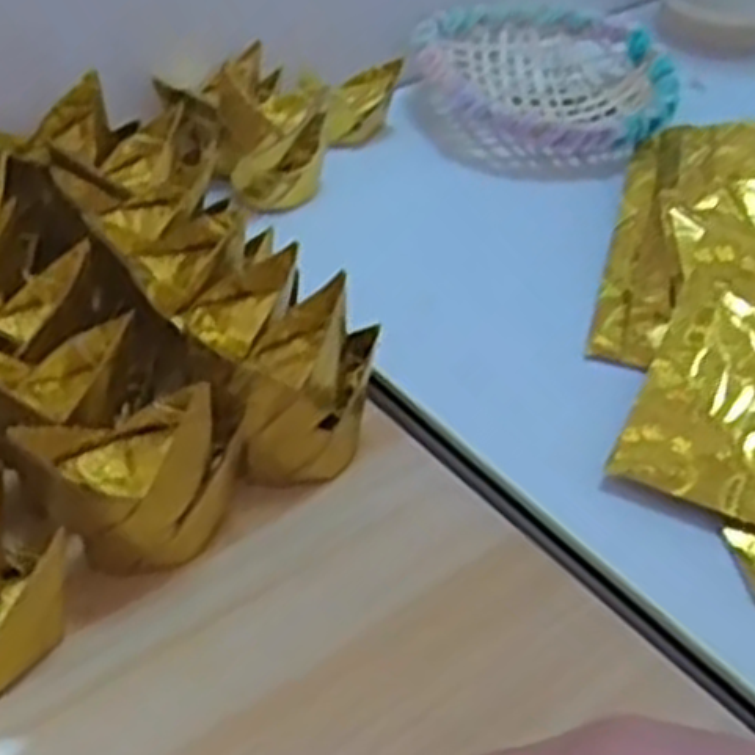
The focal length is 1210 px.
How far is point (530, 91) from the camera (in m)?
0.588
